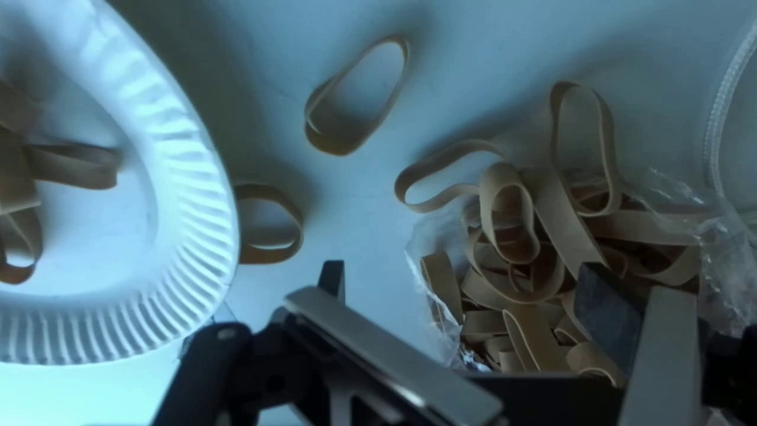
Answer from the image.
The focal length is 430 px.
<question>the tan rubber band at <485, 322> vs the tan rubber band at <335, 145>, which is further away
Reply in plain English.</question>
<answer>From the camera's viewpoint, the farther of the tan rubber band at <485, 322> and the tan rubber band at <335, 145> is the tan rubber band at <485, 322>.</answer>
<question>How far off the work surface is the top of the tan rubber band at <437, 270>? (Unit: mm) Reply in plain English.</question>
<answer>The top of the tan rubber band at <437, 270> is 30 mm above the work surface.</answer>
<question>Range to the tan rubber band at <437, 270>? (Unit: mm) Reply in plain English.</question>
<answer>Along the camera's viewing axis, the tan rubber band at <437, 270> is 222 mm out.</answer>
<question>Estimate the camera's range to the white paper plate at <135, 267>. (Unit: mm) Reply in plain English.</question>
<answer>The camera sees the white paper plate at <135, 267> at a depth of 222 mm.</answer>
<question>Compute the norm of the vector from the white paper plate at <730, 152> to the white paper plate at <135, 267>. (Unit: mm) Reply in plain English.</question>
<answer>As the crow flies, the white paper plate at <730, 152> to the white paper plate at <135, 267> is 292 mm.</answer>
